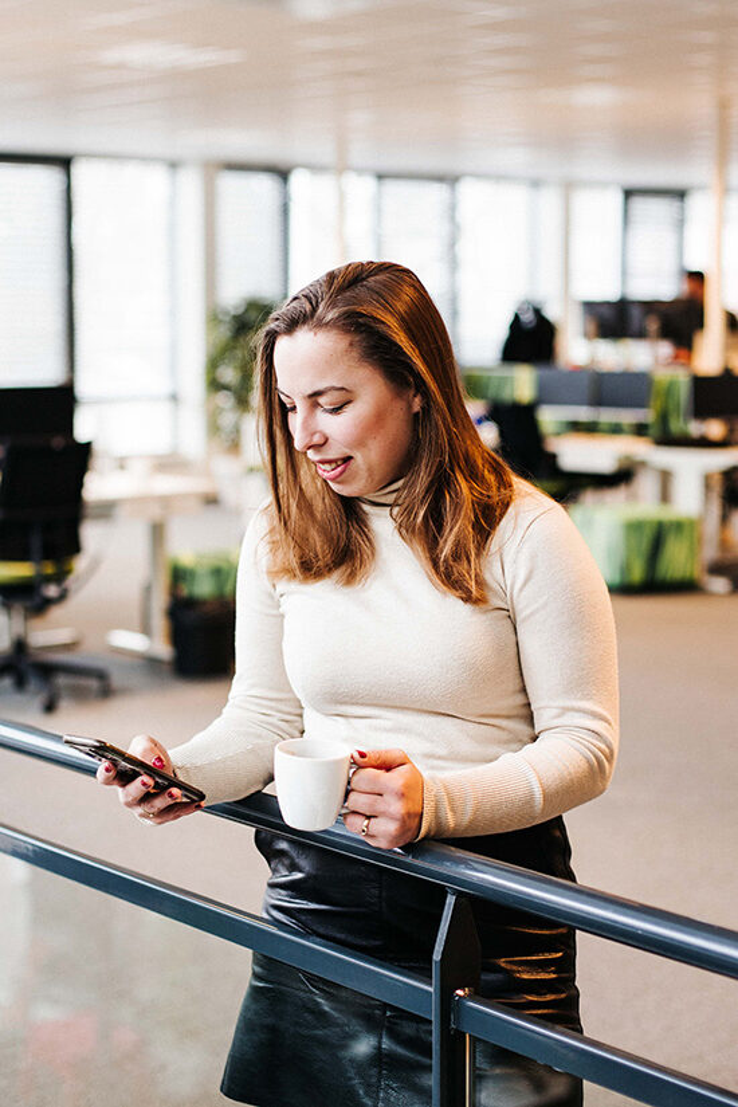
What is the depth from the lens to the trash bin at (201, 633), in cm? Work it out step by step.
Opposite edges: (201, 600), (201, 679)
True size parallel to the image plane ≈ 33.5 cm
Size in the image = 679 − 600 = 79 px
Focal length ≈ 1490 px
Distance from the camera = focal length × true size / size in the image = 1490 × 33.5 / 79 = 631.8 cm
